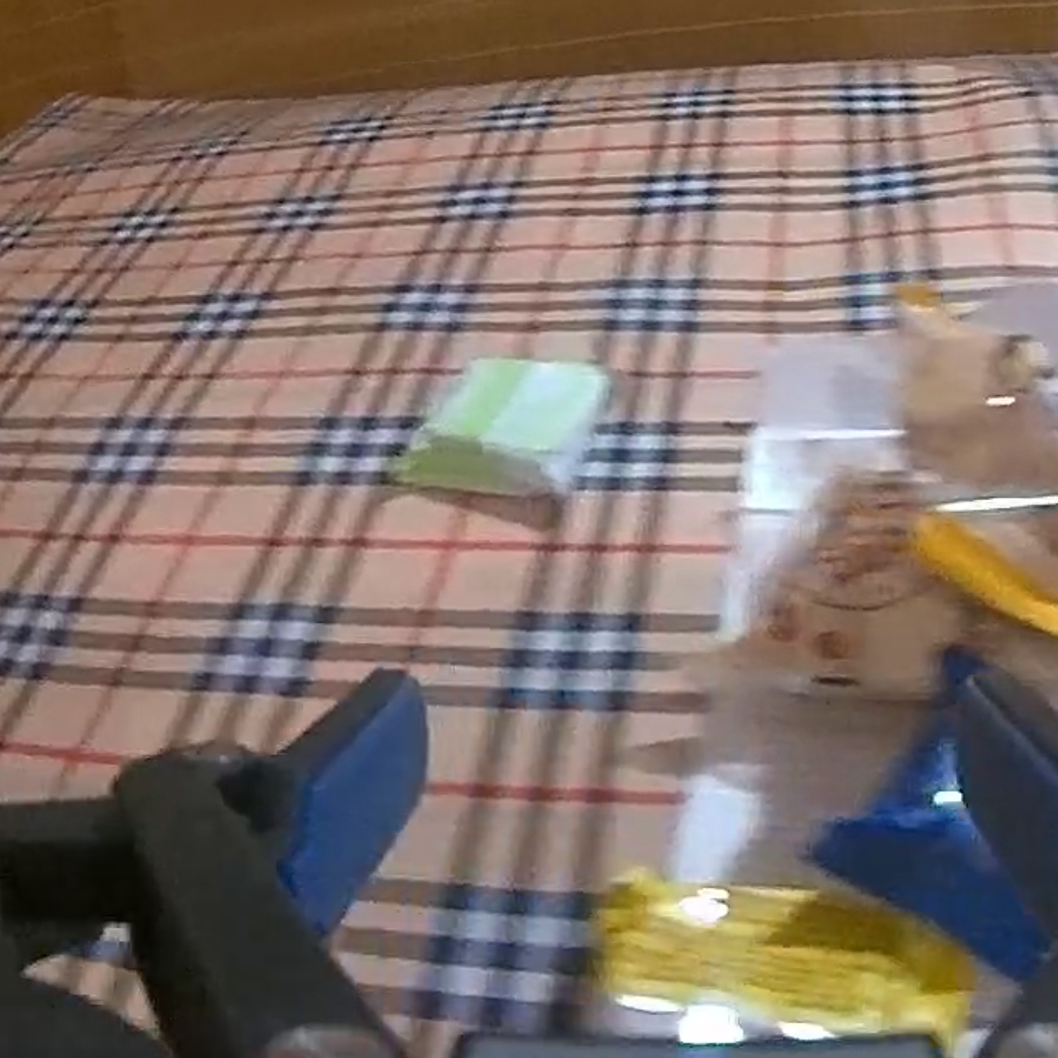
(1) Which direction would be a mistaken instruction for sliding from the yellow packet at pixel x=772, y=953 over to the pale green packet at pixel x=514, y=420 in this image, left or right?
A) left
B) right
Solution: B
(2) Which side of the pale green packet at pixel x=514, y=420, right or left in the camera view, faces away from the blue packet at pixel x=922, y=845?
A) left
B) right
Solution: A
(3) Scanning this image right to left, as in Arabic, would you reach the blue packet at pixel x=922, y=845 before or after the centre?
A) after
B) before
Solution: B
